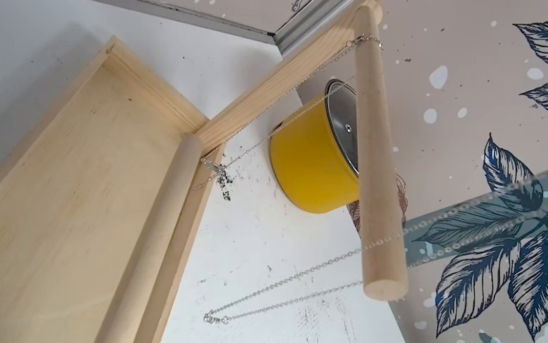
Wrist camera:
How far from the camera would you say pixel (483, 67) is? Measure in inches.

approx. 21.5 inches

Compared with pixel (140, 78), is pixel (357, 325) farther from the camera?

yes

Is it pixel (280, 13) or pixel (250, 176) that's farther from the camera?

pixel (280, 13)

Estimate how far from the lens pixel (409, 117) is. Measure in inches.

approx. 24.6 inches

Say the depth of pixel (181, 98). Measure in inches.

approx. 15.4 inches

